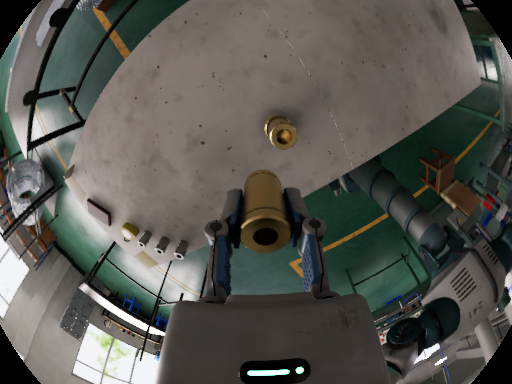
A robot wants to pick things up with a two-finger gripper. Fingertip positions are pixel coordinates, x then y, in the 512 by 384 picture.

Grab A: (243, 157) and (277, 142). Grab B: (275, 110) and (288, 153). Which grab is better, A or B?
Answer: B

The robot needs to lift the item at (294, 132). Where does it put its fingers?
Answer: [[266, 143], [296, 122]]

